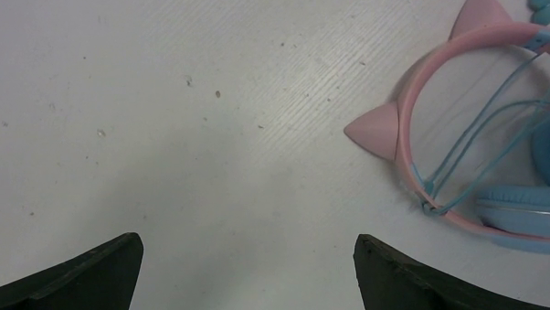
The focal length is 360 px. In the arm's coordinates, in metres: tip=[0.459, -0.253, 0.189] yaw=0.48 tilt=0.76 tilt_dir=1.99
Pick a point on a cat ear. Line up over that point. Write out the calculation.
Cat ear: pixel (481, 11)
Going straight down, the gripper lands at: (243, 194)
Gap right in the image ≈ 0.213 m
Gap up in the image ≈ 0.160 m
Image right, in the arm's axes = (cos(yaw), sin(yaw)) = (cos(0.48), sin(0.48)) = (0.887, 0.462)
Image up, in the arm's axes = (-sin(yaw), cos(yaw)) = (-0.462, 0.887)
Move = gap right × image right + gap up × image up = 0.213 × (0.887, 0.462) + 0.160 × (-0.462, 0.887) = (0.115, 0.240) m
New position = tip + move = (0.459, -0.253) + (0.115, 0.240) = (0.574, -0.013) m
Length of the move = √(0.115² + 0.240²) = 0.266 m
Lined up before moving (within 0.02 m)? 0.266 ≥ 0.02, so no
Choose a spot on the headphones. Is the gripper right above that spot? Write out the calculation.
Headphones: pixel (512, 212)
Going straight down, the gripper lands at: (243, 194)
Gap right in the image ≈ 0.213 m
Gap up in the image ≈ -0.011 m
Image right, in the arm's axes = (cos(yaw), sin(yaw)) = (cos(0.48), sin(0.48)) = (0.887, 0.462)
Image up, in the arm's axes = (-sin(yaw), cos(yaw)) = (-0.462, 0.887)
Move = gap right × image right + gap up × image up = 0.213 × (0.887, 0.462) + (-0.011) × (-0.462, 0.887) = (0.194, 0.089) m
New position = tip + move = (0.459, -0.253) + (0.194, 0.089) = (0.653, -0.164) m
Length of the move = √(0.194² + 0.089²) = 0.213 m
Lined up (within 0.02 m)? 0.213 ≥ 0.02, so no
